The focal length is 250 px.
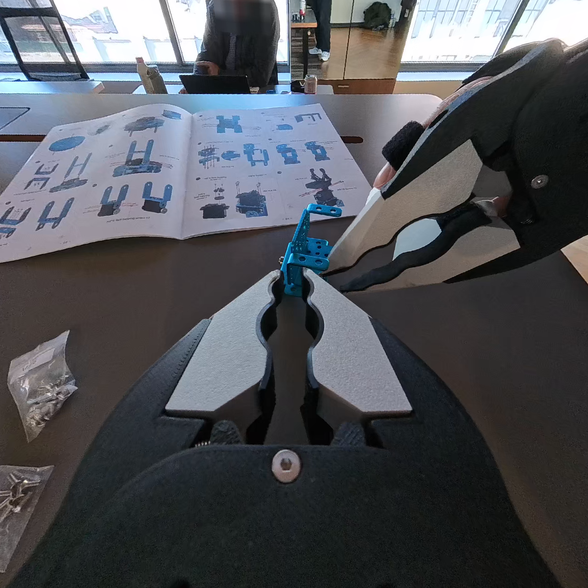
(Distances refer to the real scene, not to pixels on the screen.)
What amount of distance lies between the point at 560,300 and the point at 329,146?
29.8cm

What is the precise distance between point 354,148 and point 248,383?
35.7 cm

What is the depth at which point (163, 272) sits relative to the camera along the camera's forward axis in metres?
0.216

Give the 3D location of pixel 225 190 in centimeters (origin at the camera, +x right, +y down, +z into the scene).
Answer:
(-7.7, -11.7, 27.8)

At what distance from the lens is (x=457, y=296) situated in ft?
0.657

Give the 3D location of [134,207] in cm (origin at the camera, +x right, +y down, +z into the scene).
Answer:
(-15.9, -8.6, 24.7)

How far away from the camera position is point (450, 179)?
116 mm

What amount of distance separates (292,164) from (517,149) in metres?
0.249

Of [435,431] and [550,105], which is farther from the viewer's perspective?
[550,105]

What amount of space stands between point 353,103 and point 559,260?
378 millimetres

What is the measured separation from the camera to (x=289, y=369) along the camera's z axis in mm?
169

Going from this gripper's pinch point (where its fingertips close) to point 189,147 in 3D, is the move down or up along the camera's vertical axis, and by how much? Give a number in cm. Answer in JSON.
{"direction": "up", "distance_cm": 18.3}

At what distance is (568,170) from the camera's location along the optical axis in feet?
0.342

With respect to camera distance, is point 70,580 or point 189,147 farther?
point 189,147

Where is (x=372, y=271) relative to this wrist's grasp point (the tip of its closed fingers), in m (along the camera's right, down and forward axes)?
(0.055, -0.001, 0.018)

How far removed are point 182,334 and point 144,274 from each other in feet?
0.243

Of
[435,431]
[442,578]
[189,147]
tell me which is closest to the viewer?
[442,578]

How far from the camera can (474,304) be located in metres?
0.196

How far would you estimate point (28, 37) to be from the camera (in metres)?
1.724

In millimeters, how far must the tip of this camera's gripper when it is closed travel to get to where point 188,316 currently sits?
95

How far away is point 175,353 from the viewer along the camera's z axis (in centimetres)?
8.1

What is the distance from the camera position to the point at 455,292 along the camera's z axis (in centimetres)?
20.3

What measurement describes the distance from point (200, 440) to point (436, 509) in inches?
2.01

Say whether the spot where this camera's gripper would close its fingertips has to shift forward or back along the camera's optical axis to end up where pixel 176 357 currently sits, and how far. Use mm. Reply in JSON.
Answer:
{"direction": "back", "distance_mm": 73}

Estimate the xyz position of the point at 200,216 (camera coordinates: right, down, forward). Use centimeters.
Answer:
(-9.6, -8.0, 25.4)

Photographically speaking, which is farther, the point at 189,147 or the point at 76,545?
the point at 189,147

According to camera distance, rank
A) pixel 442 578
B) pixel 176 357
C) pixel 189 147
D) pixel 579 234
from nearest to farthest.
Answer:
pixel 442 578 → pixel 176 357 → pixel 579 234 → pixel 189 147
